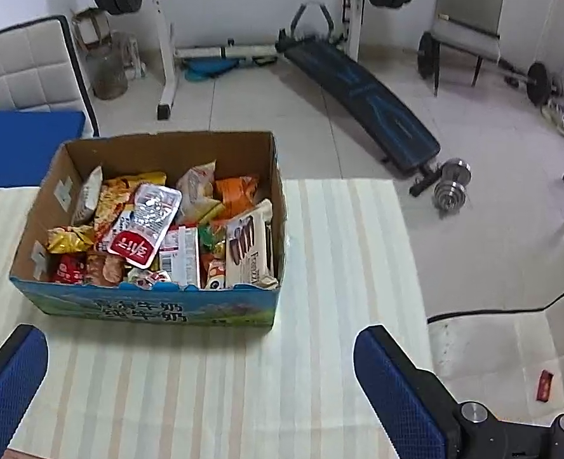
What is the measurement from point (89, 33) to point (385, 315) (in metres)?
2.061

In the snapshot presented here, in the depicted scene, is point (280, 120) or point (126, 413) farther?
point (280, 120)

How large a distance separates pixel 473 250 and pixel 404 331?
1194 millimetres

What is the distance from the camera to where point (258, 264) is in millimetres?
471

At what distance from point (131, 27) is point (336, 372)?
7.532 feet

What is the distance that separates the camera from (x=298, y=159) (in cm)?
182.8

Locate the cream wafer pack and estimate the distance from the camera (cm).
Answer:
[251,248], 48.8 cm

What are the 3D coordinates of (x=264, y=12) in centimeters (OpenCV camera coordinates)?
(-5.1, -125.4, 204.1)

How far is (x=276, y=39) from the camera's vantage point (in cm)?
219.2

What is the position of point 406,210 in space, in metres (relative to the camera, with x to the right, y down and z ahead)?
(0.553, -0.078, 1.669)

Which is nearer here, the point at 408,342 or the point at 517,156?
the point at 408,342

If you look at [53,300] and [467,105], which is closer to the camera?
[53,300]

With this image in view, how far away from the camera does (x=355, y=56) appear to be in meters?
2.095

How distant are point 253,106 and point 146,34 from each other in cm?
84.7

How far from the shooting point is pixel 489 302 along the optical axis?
140.5 cm

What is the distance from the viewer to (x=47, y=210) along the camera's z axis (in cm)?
51.3

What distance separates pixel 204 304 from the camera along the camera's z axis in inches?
18.21

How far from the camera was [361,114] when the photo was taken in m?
1.809
